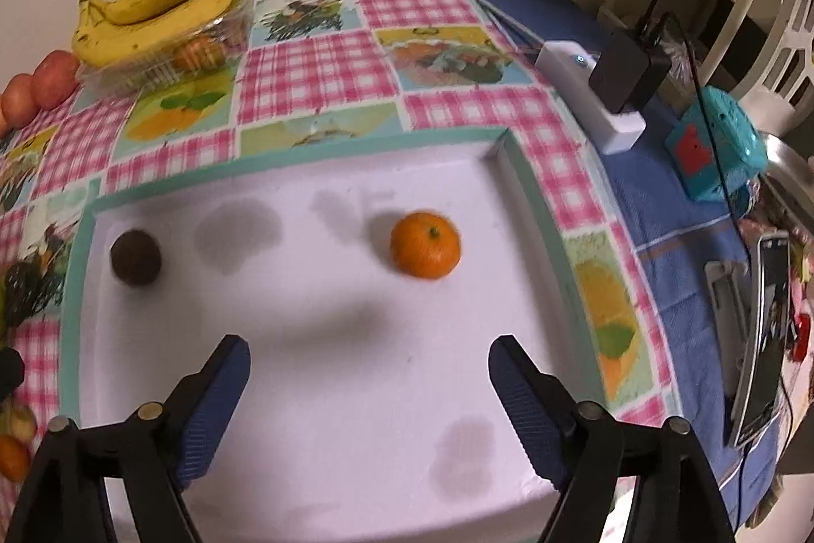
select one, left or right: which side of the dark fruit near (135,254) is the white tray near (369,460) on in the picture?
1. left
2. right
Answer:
2
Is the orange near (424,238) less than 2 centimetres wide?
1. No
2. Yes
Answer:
1
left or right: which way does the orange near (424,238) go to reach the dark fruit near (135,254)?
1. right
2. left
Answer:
2
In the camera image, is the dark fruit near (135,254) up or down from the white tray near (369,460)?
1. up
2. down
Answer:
1
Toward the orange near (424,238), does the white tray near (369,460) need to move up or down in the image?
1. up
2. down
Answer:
1
